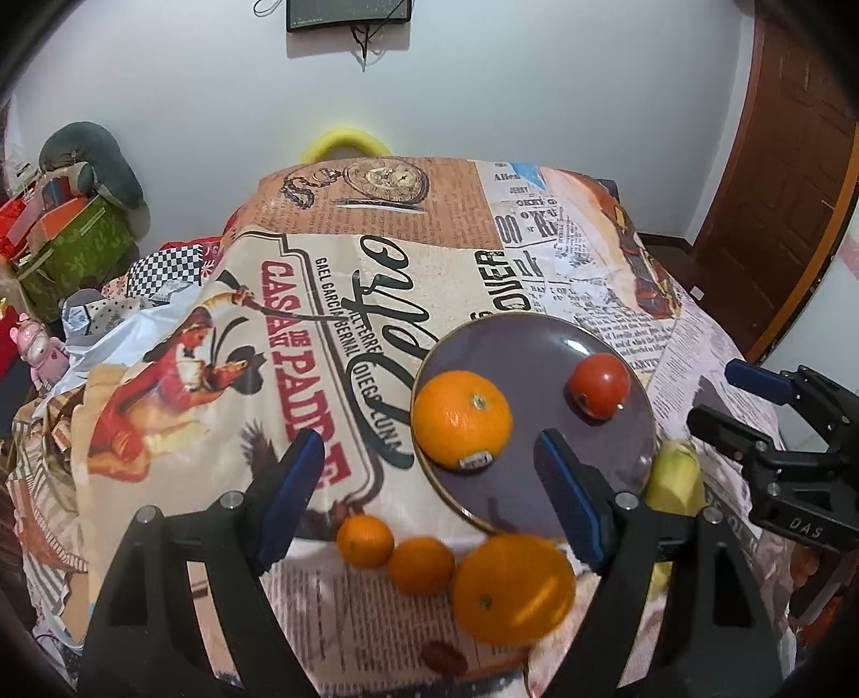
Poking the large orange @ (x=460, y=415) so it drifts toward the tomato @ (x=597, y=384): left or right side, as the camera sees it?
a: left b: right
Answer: a: left
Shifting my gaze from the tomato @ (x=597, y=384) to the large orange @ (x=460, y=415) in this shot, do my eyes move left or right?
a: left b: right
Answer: a: left
